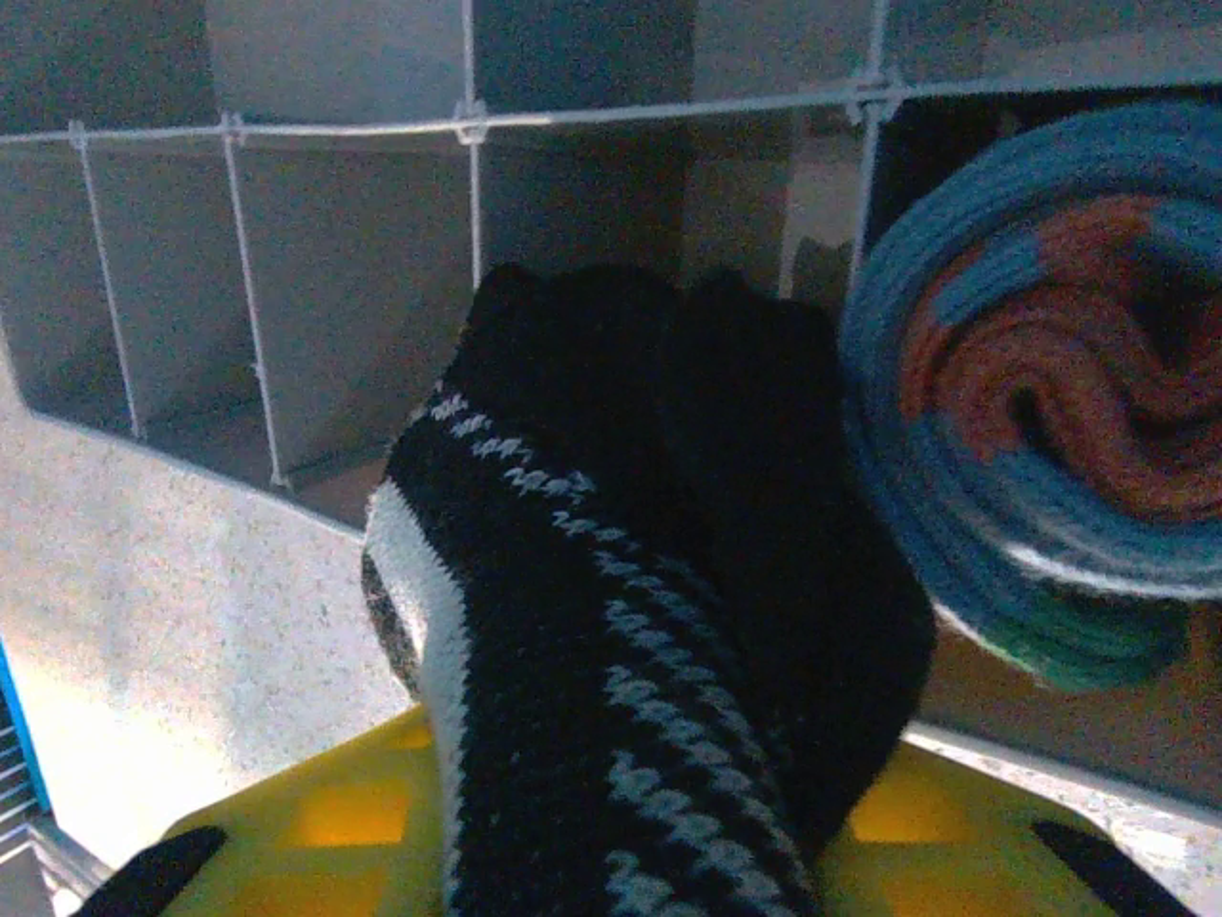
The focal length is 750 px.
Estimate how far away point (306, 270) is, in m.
0.16
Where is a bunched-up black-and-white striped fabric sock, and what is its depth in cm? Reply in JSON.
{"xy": [608, 784], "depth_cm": 5.8}
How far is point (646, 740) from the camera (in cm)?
6.0
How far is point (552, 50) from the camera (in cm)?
13.3
